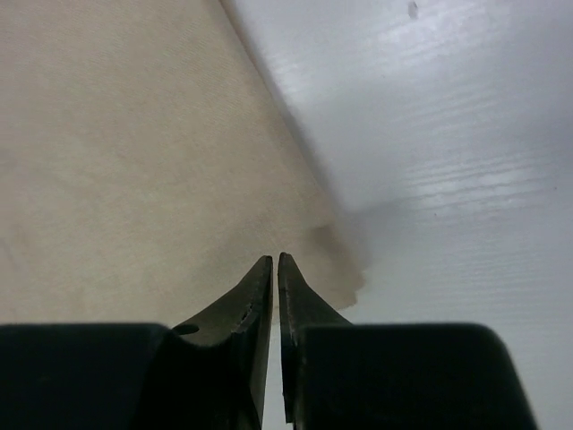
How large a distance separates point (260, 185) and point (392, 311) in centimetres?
9.5

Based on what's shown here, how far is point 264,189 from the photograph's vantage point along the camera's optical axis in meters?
0.177

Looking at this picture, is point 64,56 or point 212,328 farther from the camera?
point 64,56

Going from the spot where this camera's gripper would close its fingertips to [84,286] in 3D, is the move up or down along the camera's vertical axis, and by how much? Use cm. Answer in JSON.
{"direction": "down", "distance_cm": 2.4}

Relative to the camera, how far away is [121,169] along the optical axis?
188mm

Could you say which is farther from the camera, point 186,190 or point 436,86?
point 186,190

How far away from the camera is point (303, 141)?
0.165 m

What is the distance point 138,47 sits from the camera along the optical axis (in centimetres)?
16.6

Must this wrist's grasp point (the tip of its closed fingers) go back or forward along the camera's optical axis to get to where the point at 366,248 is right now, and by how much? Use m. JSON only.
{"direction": "forward", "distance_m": 0.028}

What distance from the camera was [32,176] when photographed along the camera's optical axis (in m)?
0.200

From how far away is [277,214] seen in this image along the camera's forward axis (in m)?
0.180

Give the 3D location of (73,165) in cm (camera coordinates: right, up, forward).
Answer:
(-11.8, 2.9, 19.3)

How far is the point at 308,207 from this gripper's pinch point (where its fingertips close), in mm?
39

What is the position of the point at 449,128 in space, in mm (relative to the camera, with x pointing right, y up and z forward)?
(69, 38, 151)

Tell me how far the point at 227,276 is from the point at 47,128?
0.414 ft

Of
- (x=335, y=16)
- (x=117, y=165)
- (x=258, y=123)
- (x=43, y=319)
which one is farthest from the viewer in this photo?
(x=43, y=319)

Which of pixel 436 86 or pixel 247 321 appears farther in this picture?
pixel 436 86

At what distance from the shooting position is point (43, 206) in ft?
0.674

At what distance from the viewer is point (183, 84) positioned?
16.8 centimetres

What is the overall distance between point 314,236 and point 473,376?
0.149 metres

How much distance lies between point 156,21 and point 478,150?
0.510ft

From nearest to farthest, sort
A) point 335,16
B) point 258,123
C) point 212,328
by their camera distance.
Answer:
1. point 212,328
2. point 335,16
3. point 258,123

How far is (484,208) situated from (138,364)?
0.539 ft

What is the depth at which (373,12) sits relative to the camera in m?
0.143

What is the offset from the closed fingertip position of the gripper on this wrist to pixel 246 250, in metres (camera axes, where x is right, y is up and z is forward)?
(-0.017, 0.002, 0.040)

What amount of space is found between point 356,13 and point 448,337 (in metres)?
0.146

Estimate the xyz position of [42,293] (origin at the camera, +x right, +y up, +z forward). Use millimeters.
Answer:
(-160, -49, 228)
